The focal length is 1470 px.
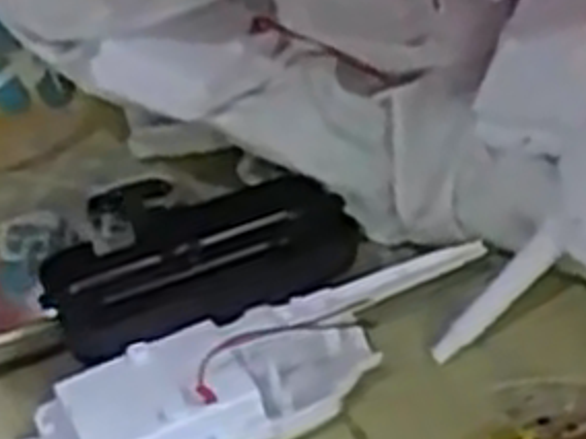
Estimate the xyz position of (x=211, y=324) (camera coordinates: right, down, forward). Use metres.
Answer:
(-0.028, 0.037, 0.523)

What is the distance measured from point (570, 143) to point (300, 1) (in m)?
0.13

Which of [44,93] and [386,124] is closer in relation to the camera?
[386,124]

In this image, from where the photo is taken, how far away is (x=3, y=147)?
675mm

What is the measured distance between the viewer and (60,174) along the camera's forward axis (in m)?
0.66

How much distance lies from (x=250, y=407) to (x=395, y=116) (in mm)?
148

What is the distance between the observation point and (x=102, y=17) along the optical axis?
1.828 ft

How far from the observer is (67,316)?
54.3 cm

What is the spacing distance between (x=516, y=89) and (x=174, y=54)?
0.13 metres

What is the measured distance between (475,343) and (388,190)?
8.4cm

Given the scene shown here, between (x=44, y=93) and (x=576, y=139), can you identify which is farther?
(x=44, y=93)

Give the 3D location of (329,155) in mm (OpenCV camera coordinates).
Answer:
(14, -25, 572)

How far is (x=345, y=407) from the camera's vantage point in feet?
1.62

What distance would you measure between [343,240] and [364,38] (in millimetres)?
98

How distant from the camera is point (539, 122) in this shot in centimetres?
54.2

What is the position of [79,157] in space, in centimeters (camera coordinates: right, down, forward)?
(-9.5, -2.8, 67.1)

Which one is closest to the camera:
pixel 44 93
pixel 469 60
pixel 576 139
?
pixel 576 139

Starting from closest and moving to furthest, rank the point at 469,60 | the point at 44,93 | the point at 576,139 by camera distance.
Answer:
the point at 576,139 < the point at 469,60 < the point at 44,93

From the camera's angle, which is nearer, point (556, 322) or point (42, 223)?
point (556, 322)

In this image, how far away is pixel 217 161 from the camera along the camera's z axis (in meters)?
0.64

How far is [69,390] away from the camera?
511mm

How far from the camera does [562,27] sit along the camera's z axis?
54.3 centimetres

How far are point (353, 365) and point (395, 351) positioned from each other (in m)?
0.03
